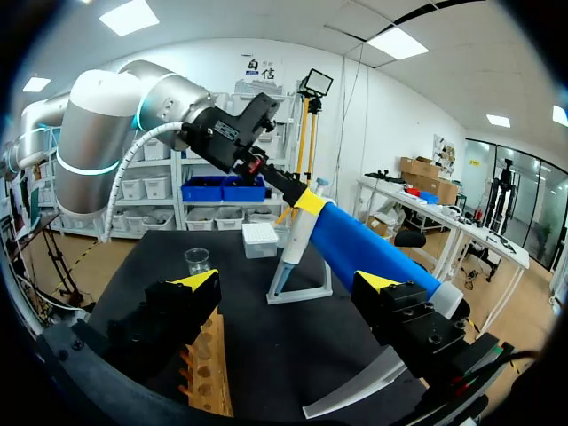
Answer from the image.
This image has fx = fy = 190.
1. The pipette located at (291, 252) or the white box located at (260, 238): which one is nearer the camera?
The pipette
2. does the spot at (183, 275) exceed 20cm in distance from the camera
Yes
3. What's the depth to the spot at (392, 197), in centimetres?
Approx. 180.2cm
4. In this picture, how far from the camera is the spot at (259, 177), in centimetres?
Approx. 220.8cm
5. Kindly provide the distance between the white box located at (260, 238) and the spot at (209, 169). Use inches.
Approx. 74.6in
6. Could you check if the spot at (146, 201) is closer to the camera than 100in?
Yes
